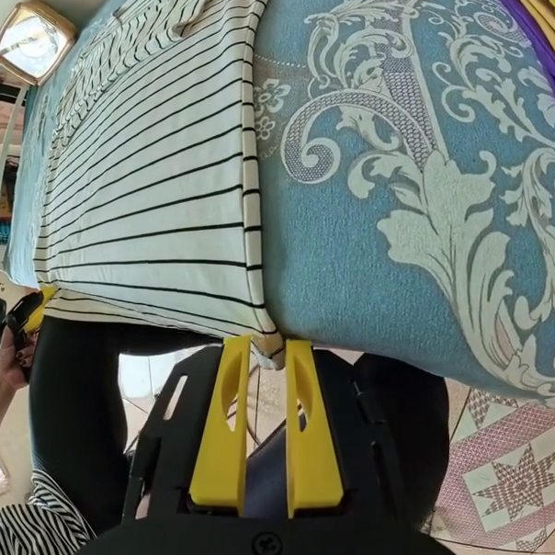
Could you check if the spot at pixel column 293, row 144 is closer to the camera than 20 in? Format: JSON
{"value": true}
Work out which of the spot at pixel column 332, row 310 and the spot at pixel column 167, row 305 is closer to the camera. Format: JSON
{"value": "spot at pixel column 332, row 310"}
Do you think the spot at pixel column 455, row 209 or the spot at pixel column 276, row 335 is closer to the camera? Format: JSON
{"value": "spot at pixel column 455, row 209"}
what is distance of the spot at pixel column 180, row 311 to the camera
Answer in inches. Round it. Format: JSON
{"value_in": 10}
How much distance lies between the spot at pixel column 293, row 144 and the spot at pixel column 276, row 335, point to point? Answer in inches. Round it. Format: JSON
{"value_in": 6}
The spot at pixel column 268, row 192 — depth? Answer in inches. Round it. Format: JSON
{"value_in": 8}
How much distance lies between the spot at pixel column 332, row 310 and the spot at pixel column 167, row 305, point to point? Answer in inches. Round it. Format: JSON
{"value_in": 7}
